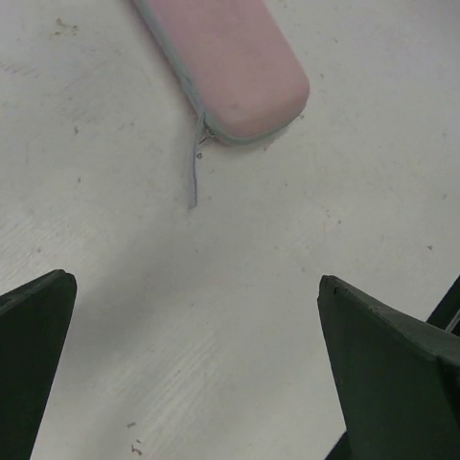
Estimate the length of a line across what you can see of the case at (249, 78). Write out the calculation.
Actual size ~ 7.9 cm
Endpoints: (186, 97), (300, 64)
Apparent size = sqrt((300 - 186)**2 + (97 - 64)**2) = 119 px
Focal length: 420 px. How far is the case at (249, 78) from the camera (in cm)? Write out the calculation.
Distance = focal length * actual size / apparent size = 420 * 7.9 / 119 = 27.9 cm
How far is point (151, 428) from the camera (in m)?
0.265
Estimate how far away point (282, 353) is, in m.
0.299
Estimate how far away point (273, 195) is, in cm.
31.4
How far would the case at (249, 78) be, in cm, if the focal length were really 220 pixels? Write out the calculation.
Distance = focal length * actual size / apparent size = 220 * 7.9 / 119 = 14.6 cm
